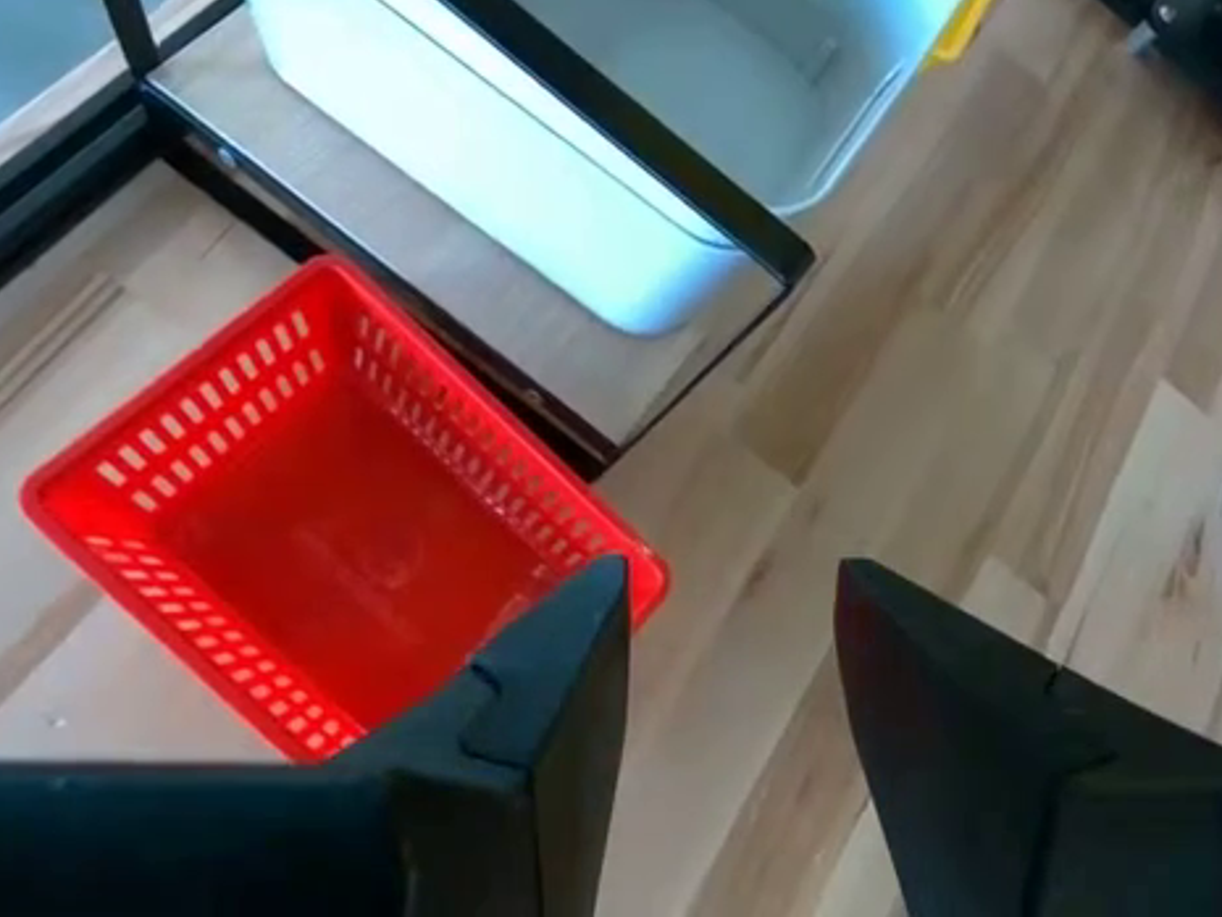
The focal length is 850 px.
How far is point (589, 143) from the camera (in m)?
0.181
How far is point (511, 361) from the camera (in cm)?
28.7
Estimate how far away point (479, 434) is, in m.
0.283
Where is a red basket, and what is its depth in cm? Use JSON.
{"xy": [311, 505], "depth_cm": 29.8}
